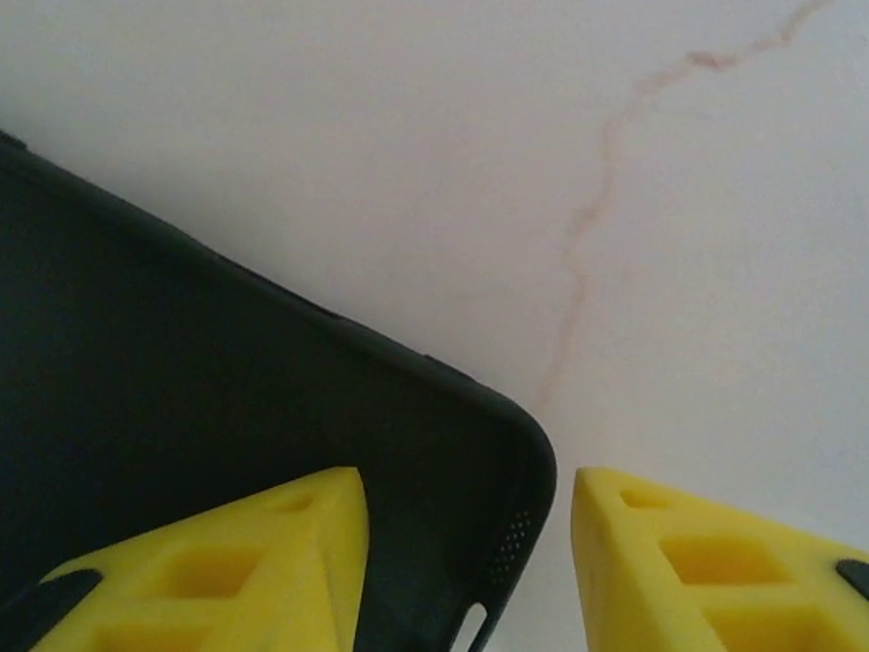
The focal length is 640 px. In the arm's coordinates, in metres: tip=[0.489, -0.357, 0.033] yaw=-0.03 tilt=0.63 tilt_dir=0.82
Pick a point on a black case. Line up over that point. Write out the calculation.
Black case: at (133, 385)
Going straight down, the gripper lands at: (450, 488)
Gap right in the picture ≈ -0.044 m
Gap up in the picture ≈ 0.020 m
Picture right, in the arm's axes = (cos(yaw), sin(yaw)) = (cos(-0.03), sin(-0.03)) = (1.000, -0.030)
Picture up, in the arm's axes = (-sin(yaw), cos(yaw)) = (0.030, 1.000)
Move = gap right · picture right + gap up · picture up = -0.044 · (1.000, -0.030) + 0.020 · (0.030, 1.000) = (-0.043, 0.021) m
Target = tip + move = (0.489, -0.357) + (-0.043, 0.021) = (0.446, -0.336) m
Length of the move = √((-0.043)² + 0.021²) = 0.048 m
Already lined up (within 0.02 m)? 0.048 ≥ 0.02, so no
